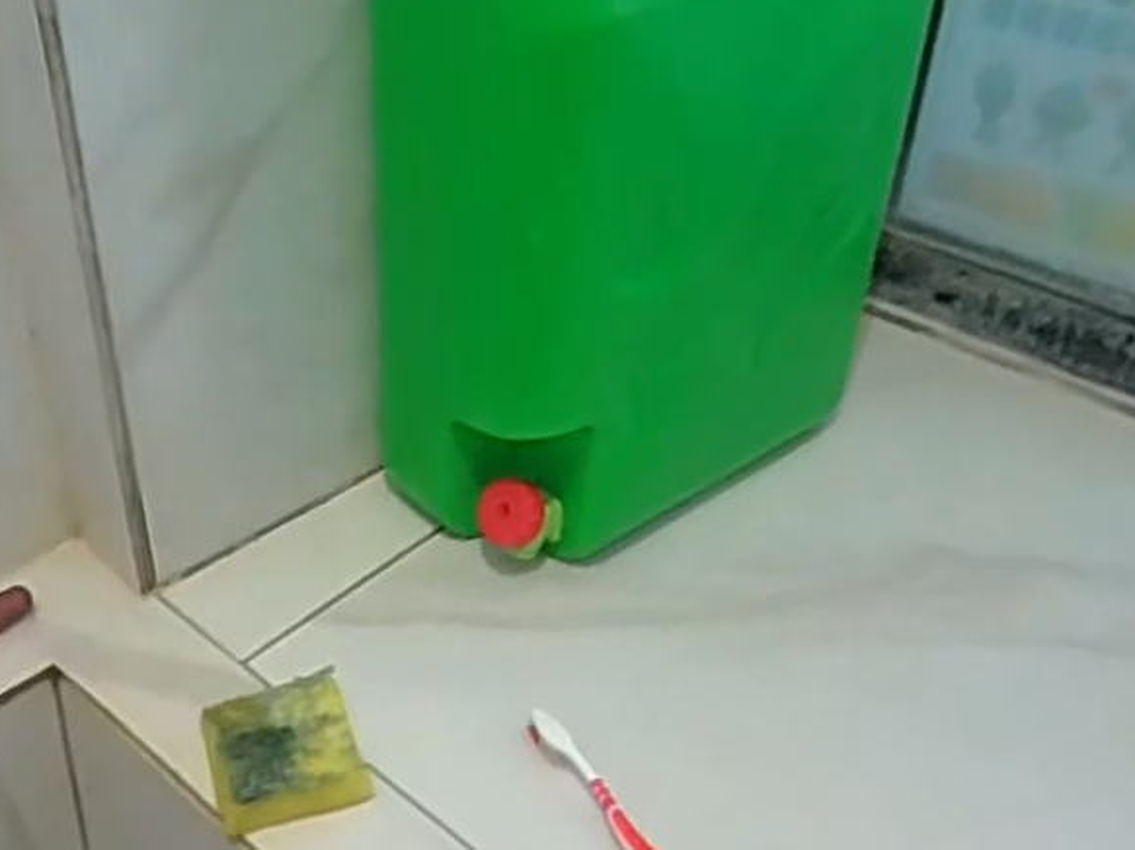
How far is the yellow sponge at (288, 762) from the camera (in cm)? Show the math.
Edge pixels: (211, 781), (355, 733)
Actual size ≈ 7.7 cm
Size in the image = √((355 - 211)² + (781 - 733)²) = 152 px
Focal length ≈ 1260 px
Distance = focal length · actual size / size in the image = 1260 · 7.7 / 152 = 63.8 cm
